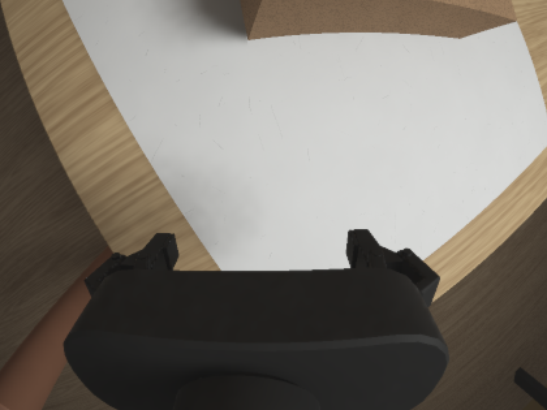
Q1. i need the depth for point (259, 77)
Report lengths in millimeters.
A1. 227 millimeters

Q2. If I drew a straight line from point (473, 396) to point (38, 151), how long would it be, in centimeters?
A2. 332.9 centimeters

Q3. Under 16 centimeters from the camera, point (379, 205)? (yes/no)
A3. No

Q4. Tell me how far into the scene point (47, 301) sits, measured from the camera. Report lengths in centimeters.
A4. 101.4 centimeters

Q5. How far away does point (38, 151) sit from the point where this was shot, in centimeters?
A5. 90.2 centimeters

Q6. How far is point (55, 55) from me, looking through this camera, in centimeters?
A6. 18.8 centimeters

